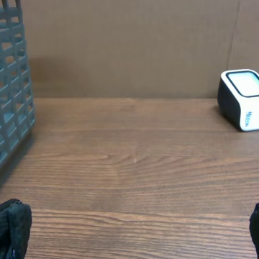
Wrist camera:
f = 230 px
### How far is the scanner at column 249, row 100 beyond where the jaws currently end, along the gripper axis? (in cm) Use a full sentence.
Along where the gripper points, the separation between its tips and the scanner at column 249, row 100 is 35.5 cm.

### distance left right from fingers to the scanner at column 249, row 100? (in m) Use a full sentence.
I need to move sideways to line up with the scanner at column 249, row 100, and the move is 0.214 m right.

